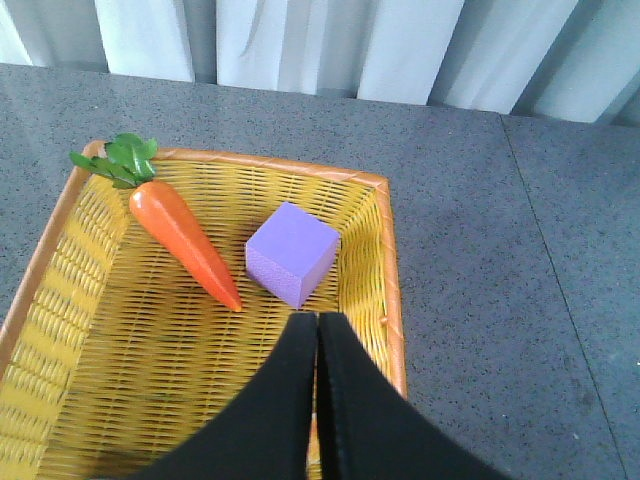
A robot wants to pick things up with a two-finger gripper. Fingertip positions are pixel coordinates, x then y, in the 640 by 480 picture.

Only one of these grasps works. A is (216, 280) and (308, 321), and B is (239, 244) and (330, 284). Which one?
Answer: B

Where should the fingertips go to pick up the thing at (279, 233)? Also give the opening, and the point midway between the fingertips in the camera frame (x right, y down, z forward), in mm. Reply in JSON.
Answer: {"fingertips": [[240, 249], [338, 269]], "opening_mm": 90, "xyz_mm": [-24, 28, 446]}

